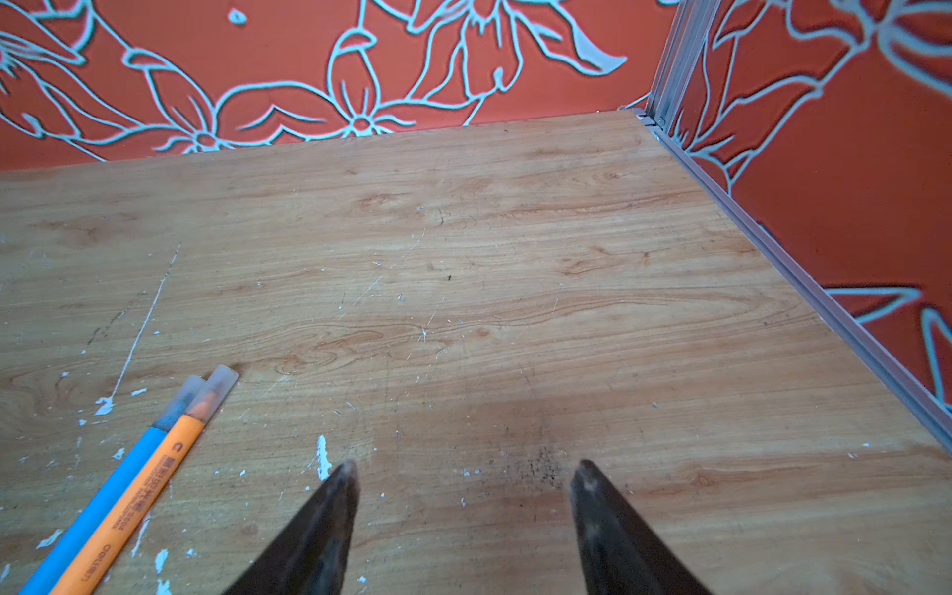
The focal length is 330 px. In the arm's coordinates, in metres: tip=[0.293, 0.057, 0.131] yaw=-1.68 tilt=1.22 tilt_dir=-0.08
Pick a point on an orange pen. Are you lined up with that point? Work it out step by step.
Orange pen: pixel (97, 554)
Spot straight below the gripper: (480, 544)
Offset right in the picture: about -0.206 m
Offset up in the picture: about -0.002 m
Picture right, in the arm's axes = (cos(yaw), sin(yaw)) = (cos(-1.68), sin(-1.68)) = (-0.109, -0.994)
Picture up, in the arm's axes = (-sin(yaw), cos(yaw)) = (0.994, -0.109)
Move = offset right * picture right + offset up * picture up = -0.206 * (-0.109, -0.994) + (-0.002) * (0.994, -0.109) = (0.020, 0.205) m
Target = tip + move = (0.293, 0.057) + (0.020, 0.205) = (0.313, 0.262) m
Distance to move = sqrt(0.020^2 + 0.205^2) = 0.206 m
Lined up (within 0.02 m)? 0.206 >= 0.02, so no
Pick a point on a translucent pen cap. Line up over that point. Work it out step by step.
Translucent pen cap: pixel (223, 379)
Spot straight below the gripper: (480, 544)
Offset right in the picture: about -0.182 m
Offset up in the picture: about 0.094 m
Picture right, in the arm's axes = (cos(yaw), sin(yaw)) = (cos(-1.68), sin(-1.68)) = (-0.109, -0.994)
Picture up, in the arm's axes = (-sin(yaw), cos(yaw)) = (0.994, -0.109)
Move = offset right * picture right + offset up * picture up = -0.182 * (-0.109, -0.994) + 0.094 * (0.994, -0.109) = (0.113, 0.171) m
Target = tip + move = (0.293, 0.057) + (0.113, 0.171) = (0.406, 0.228) m
Distance to move = sqrt(0.113^2 + 0.171^2) = 0.205 m
Lined up to begin with (within 0.02 m)? 0.205 >= 0.02, so no
